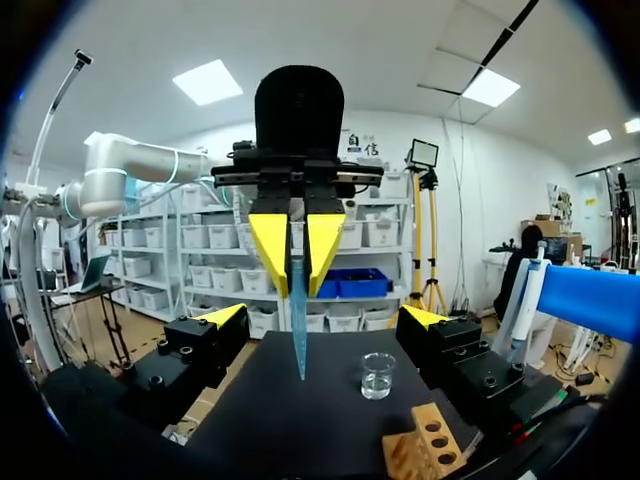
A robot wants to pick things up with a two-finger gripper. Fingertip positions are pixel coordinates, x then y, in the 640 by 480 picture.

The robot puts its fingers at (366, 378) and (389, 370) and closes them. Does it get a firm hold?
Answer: No

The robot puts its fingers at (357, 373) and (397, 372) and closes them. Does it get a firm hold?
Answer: Yes

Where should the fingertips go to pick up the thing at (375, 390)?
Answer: [[355, 372], [399, 373]]

